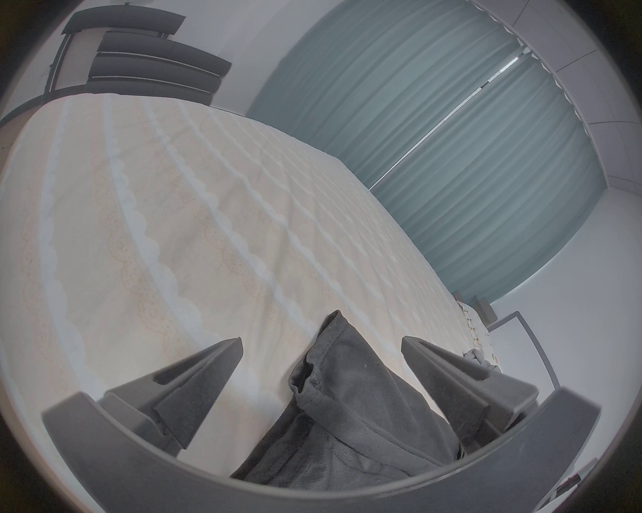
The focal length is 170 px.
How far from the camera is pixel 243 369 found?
0.325ft

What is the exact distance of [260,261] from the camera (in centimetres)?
16.6

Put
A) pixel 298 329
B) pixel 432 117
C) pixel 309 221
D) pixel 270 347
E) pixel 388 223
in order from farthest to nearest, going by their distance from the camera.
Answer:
pixel 432 117 > pixel 388 223 > pixel 309 221 > pixel 298 329 > pixel 270 347

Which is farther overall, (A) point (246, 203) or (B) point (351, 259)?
(B) point (351, 259)

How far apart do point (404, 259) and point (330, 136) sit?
1.430m

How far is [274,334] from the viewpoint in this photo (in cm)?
13.1

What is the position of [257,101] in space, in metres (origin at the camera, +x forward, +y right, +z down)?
(1.543, -0.738, -1.830)

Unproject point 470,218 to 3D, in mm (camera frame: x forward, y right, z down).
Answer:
(1186, 1301, -330)

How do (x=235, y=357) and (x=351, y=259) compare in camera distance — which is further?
(x=351, y=259)

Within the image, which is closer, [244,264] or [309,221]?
[244,264]

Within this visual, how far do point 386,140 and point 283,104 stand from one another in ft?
3.800

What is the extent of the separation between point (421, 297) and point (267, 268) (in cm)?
48.9

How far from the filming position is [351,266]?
0.946 feet

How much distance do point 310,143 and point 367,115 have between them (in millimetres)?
602

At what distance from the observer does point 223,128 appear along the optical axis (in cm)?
28.6

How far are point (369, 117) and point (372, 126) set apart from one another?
3.51 inches

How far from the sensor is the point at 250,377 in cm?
9.8

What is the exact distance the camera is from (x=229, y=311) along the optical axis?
0.118 m

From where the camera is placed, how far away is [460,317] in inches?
34.81

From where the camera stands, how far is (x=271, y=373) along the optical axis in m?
0.110

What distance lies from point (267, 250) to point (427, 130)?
5.439ft

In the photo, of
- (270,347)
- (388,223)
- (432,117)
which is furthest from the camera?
(432,117)

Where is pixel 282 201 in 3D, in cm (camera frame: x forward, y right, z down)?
(26.0, -5.9, -8.6)
